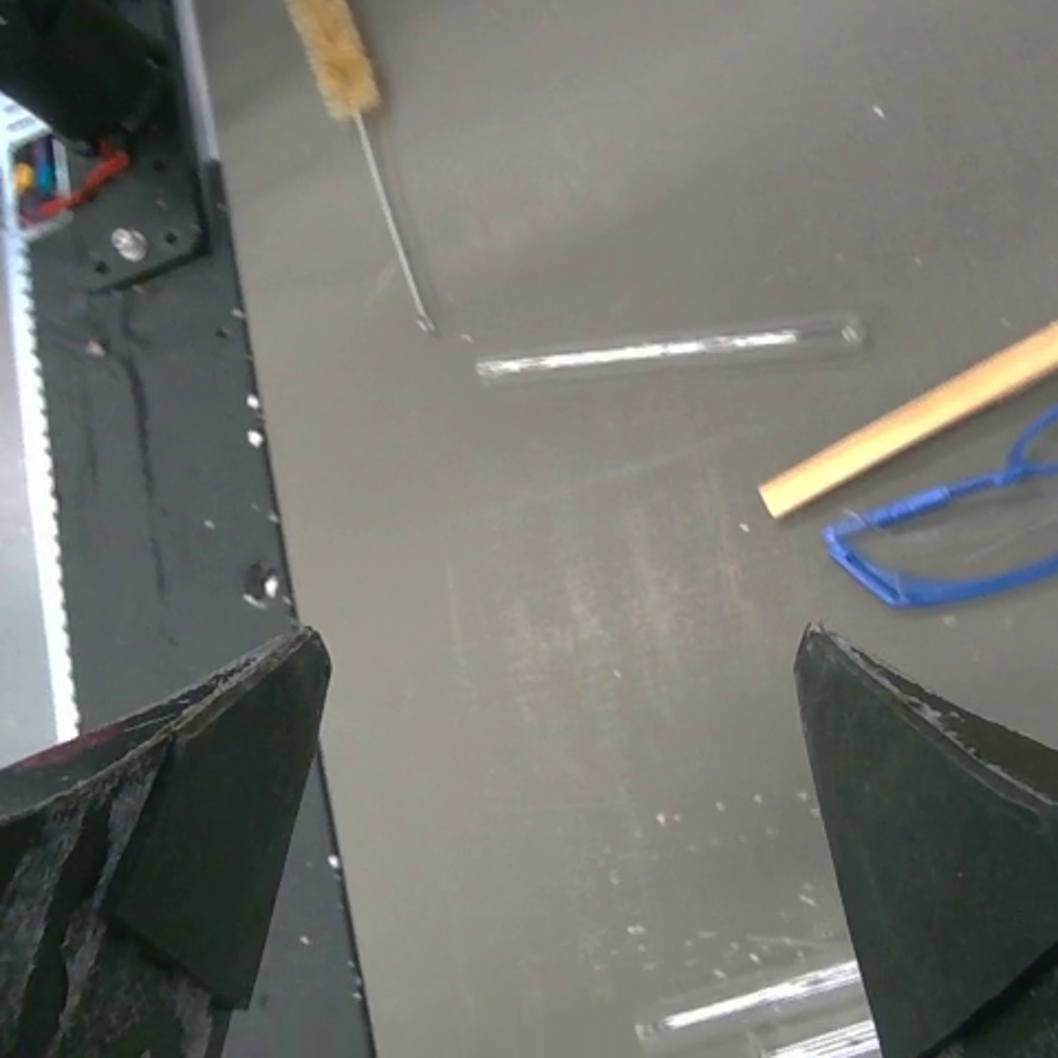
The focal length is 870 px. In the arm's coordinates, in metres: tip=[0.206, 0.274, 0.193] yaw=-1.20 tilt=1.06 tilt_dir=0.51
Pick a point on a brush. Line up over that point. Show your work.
Brush: pixel (338, 56)
Spot straight below the gripper: (687, 671)
Error right in the image ~ -0.148 m
Error up in the image ~ 0.273 m
Image right, in the arm's axes = (cos(yaw), sin(yaw)) = (cos(-1.20), sin(-1.20)) = (0.362, -0.932)
Image up, in the arm's axes = (-sin(yaw), cos(yaw)) = (0.932, 0.362)
Move = error right * image right + error up * image up = -0.148 * (0.362, -0.932) + 0.273 * (0.932, 0.362) = (0.201, 0.237) m
New position = tip + move = (0.206, 0.274) + (0.201, 0.237) = (0.407, 0.511) m
Length of the move = sqrt(0.201**2 + 0.237**2) = 0.311 m
Already lined up (within 0.02 m)? 0.311 >= 0.02, so no
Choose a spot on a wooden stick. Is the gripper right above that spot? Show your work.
Wooden stick: pixel (1012, 369)
Spot straight below the gripper: (687, 671)
Error right in the image ~ 0.115 m
Error up in the image ~ 0.100 m
Image right, in the arm's axes = (cos(yaw), sin(yaw)) = (cos(-1.20), sin(-1.20)) = (0.362, -0.932)
Image up, in the arm's axes = (-sin(yaw), cos(yaw)) = (0.932, 0.362)
Move = error right * image right + error up * image up = 0.115 * (0.362, -0.932) + 0.100 * (0.932, 0.362) = (0.135, -0.071) m
New position = tip + move = (0.206, 0.274) + (0.135, -0.071) = (0.341, 0.203) m
Length of the move = sqrt(0.135**2 + (-0.071)**2) = 0.153 m
Lined up (within 0.02 m)? 0.153 >= 0.02, so no
